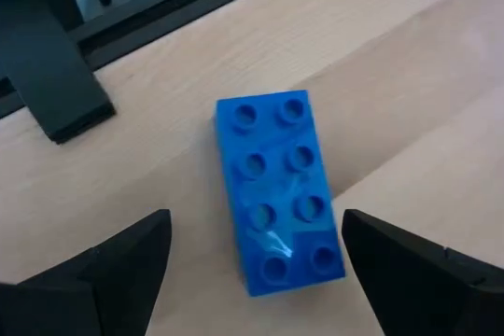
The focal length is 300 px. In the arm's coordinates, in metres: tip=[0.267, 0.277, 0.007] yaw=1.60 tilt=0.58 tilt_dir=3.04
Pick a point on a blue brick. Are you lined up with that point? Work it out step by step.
Blue brick: pixel (280, 190)
Spot straight below the gripper: (256, 219)
Gap right in the image ≈ 0.003 m
Gap up in the image ≈ 0.007 m
Image right, in the arm's axes = (cos(yaw), sin(yaw)) = (cos(1.60), sin(1.60)) = (-0.029, 1.000)
Image up, in the arm's axes = (-sin(yaw), cos(yaw)) = (-1.000, -0.029)
Move = gap right × image right + gap up × image up = 0.003 × (-0.029, 1.000) + 0.007 × (-1.000, -0.029) = (-0.007, 0.003) m
New position = tip + move = (0.267, 0.277) + (-0.007, 0.003) = (0.260, 0.280) m
Length of the move = √((-0.007)² + 0.003²) = 0.008 m
Lined up (within 0.02 m)? 0.008 < 0.02, so yes
